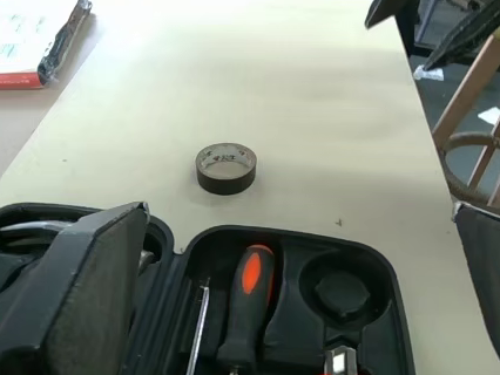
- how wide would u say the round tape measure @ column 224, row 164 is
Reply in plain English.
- From the image, the width of the round tape measure @ column 224, row 164 is estimated at 0.045 meters.
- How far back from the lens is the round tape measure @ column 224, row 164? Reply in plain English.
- From the viewpoint of this photo, the round tape measure @ column 224, row 164 is 0.368 meters away.
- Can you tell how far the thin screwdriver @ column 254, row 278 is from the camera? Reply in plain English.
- The distance from the camera to the thin screwdriver @ column 254, row 278 is 0.281 meters.
